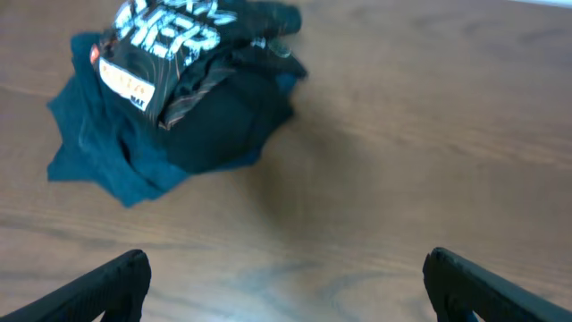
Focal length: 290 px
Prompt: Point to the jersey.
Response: column 206, row 98

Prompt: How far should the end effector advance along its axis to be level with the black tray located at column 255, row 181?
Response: There isn't a black tray in this view.

